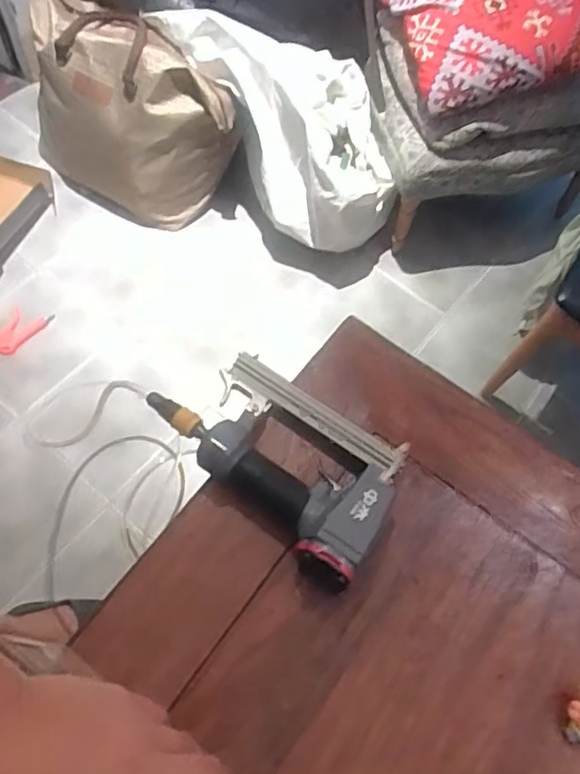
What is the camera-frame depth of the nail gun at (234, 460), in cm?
64.1
